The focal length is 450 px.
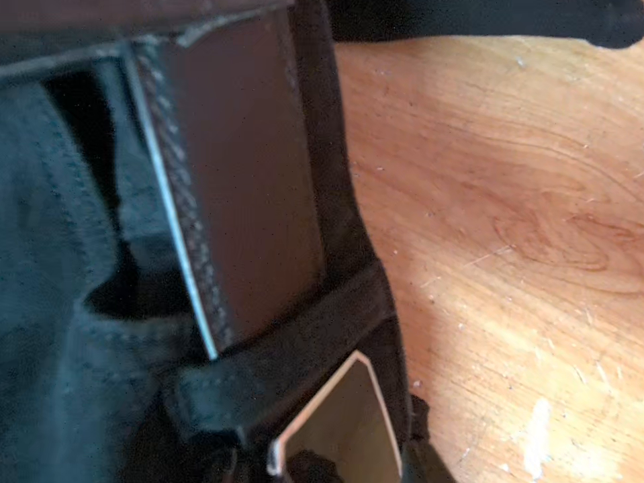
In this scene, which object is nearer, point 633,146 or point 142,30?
point 142,30

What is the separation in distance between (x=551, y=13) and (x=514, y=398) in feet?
0.47

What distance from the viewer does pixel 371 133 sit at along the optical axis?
0.18m

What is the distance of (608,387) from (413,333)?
0.08 metres

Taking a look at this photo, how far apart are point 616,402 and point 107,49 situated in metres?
0.20

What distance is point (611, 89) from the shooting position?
17.2 centimetres

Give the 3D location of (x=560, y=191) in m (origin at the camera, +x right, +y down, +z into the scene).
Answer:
(0.094, -0.018, 0.175)

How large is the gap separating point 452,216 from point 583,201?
0.05 meters

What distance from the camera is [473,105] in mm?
177

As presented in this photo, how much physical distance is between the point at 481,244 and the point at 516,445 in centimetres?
7.4

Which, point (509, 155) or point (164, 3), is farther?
point (509, 155)

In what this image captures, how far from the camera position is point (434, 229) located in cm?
18.0

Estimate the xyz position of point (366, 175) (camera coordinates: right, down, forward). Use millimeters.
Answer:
(18, -25, 182)

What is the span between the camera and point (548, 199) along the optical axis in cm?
17.5

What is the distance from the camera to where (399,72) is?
0.18m

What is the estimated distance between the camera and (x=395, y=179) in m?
0.18

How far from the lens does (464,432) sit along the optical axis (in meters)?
0.18

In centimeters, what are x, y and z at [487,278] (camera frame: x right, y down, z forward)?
(6.5, 1.3, 17.9)

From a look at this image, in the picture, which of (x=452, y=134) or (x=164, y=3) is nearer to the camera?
(x=164, y=3)

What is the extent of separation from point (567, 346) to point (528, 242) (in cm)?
4.0

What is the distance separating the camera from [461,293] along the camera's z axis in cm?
18.0
